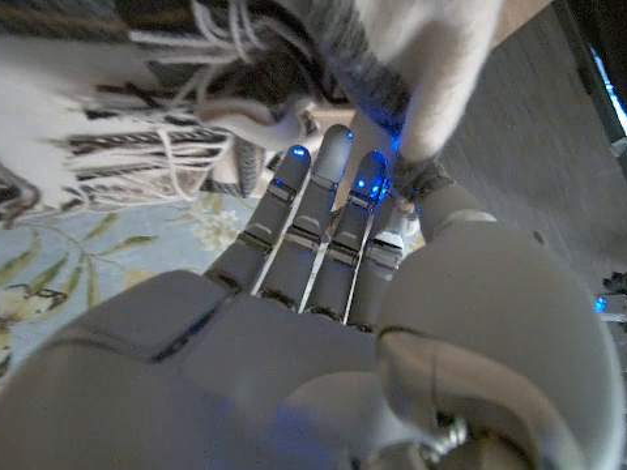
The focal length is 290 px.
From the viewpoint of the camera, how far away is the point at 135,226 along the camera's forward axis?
40.8cm

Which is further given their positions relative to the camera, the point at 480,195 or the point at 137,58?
the point at 480,195

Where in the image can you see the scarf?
(312, 52)

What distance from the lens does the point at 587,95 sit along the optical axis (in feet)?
3.855

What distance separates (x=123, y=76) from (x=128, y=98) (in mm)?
12

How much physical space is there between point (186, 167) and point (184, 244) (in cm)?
18.6

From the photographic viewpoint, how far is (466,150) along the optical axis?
1.589 meters

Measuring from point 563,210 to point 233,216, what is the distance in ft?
5.307

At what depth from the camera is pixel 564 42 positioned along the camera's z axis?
1186mm

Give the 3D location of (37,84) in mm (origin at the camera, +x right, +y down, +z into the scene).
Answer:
(-142, -72, 170)

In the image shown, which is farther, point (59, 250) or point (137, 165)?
point (59, 250)

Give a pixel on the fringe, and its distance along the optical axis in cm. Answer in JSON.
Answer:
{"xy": [131, 144], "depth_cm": 22.7}

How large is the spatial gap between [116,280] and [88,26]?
30.2 cm

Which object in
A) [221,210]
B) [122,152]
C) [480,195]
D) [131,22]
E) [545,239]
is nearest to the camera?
[131,22]

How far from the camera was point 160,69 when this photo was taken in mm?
165

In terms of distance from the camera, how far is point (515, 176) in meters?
1.447

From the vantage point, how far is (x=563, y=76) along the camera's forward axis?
3.987ft

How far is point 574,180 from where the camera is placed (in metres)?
1.273

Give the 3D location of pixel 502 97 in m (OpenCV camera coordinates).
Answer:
(0.964, -0.648, 1.400)
